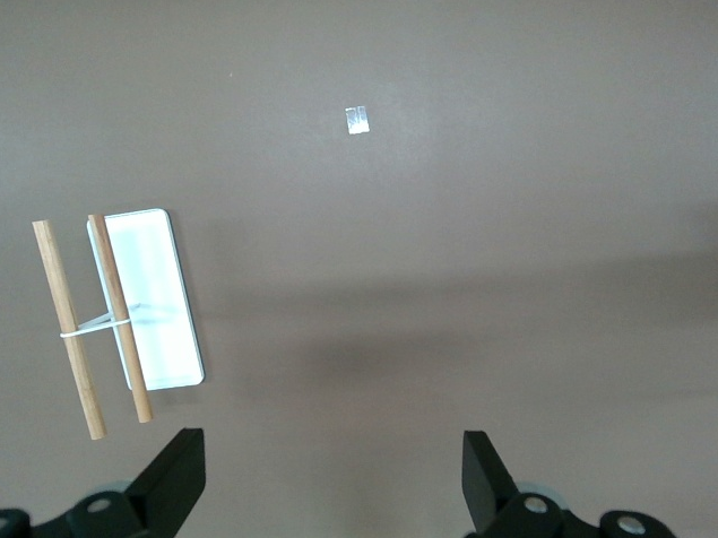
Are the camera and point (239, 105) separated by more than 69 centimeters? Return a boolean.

false

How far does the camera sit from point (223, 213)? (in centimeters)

~56.1 centimeters

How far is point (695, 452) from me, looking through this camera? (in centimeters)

~58.4 centimeters

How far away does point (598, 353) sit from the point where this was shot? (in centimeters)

~56.7 centimeters

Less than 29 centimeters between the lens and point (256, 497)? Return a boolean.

false

